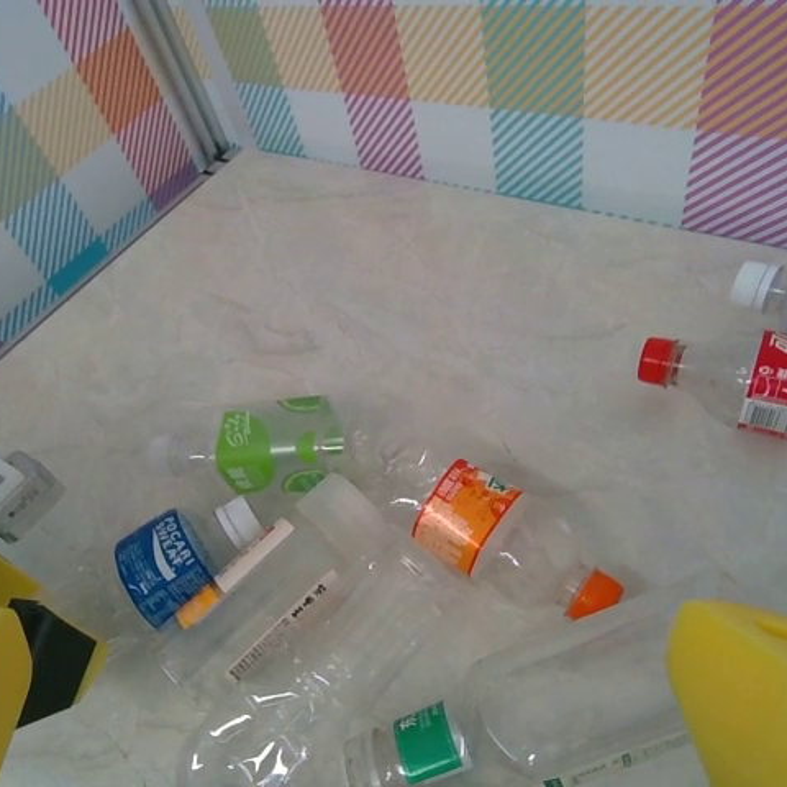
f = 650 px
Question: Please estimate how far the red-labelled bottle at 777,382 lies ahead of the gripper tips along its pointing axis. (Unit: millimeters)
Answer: 256 millimeters.

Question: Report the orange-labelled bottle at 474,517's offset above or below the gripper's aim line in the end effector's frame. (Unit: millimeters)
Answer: Down 148 millimeters.

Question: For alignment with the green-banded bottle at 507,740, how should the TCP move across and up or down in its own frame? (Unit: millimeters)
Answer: Right 87 millimeters, then down 235 millimeters.

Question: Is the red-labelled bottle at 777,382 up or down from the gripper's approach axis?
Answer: Down.

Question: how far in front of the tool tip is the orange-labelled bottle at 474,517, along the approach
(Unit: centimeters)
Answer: 22.7 centimeters.

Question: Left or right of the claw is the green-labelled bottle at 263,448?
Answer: Left.

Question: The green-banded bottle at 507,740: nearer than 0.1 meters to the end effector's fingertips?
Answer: No.

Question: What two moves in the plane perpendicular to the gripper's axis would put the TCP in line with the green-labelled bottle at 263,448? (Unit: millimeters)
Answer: Left 51 millimeters, then down 147 millimeters.

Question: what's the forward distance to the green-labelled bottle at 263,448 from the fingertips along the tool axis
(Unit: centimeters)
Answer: 30.0 centimeters.

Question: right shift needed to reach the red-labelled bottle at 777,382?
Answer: Yes.

